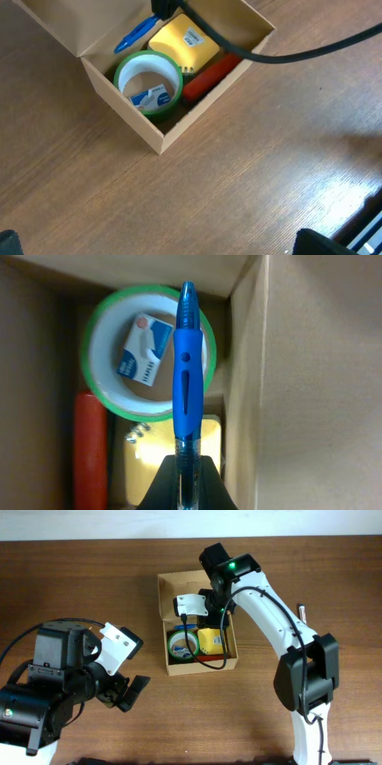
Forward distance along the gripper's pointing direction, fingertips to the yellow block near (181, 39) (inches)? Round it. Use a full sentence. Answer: In the gripper's forward direction, the gap from the tips to the yellow block near (181, 39) measures 14 in.
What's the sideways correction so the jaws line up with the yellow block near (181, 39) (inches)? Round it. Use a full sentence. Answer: The side-to-side move that centers the gripper on the yellow block near (181, 39) is 1 in to the right.
